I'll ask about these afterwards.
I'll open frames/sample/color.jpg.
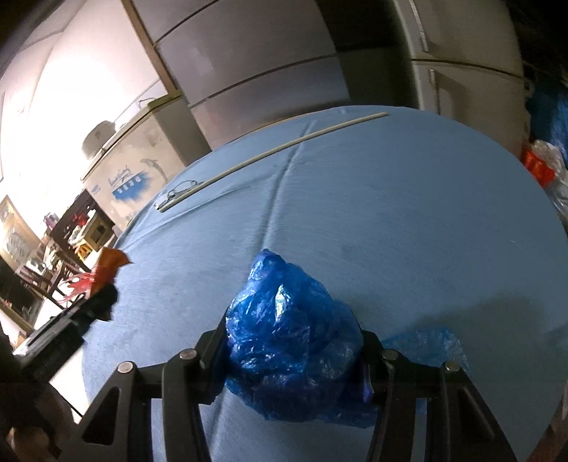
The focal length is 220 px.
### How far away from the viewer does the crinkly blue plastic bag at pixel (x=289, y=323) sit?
0.077 m.

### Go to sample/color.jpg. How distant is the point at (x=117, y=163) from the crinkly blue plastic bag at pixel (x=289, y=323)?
1.463 m.

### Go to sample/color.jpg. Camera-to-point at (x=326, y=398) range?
0.064 m.

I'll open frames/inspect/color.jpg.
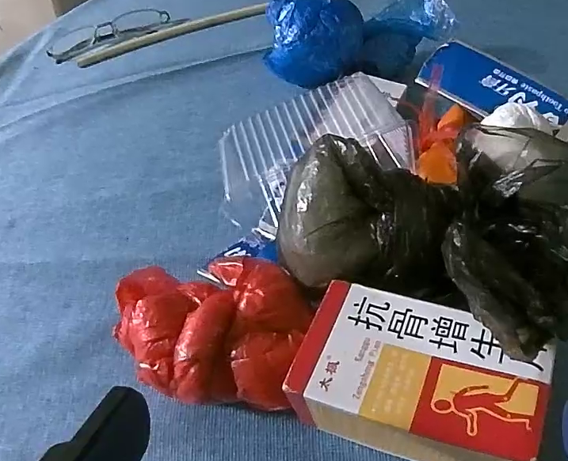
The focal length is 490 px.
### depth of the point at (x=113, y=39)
0.439 m.

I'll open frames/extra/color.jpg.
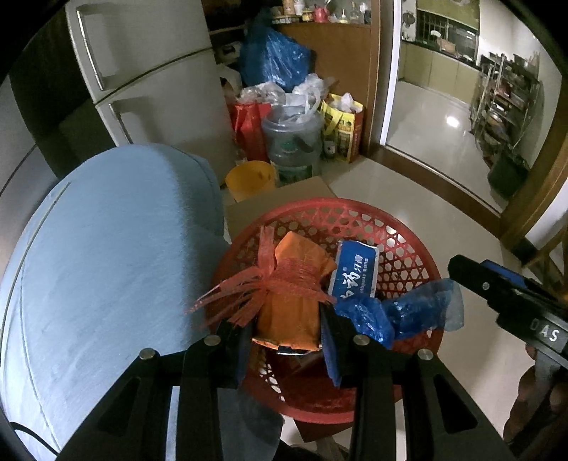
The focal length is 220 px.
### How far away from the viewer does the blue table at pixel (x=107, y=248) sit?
0.189 m.

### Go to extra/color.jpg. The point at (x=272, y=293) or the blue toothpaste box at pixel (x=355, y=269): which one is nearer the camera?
The point at (x=272, y=293).

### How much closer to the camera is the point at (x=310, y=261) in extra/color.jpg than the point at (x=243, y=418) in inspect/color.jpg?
0.057 m.

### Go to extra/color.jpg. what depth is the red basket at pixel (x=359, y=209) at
0.250 m.

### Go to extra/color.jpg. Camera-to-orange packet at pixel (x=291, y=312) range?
0.101 m.

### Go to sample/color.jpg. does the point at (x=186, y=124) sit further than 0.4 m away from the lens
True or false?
True.

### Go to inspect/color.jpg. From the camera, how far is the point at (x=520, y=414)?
0.124 m.

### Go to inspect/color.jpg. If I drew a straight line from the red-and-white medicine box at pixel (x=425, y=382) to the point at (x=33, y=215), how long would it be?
0.255 m.

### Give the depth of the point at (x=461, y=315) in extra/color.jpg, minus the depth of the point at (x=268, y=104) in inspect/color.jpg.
-0.186 m.

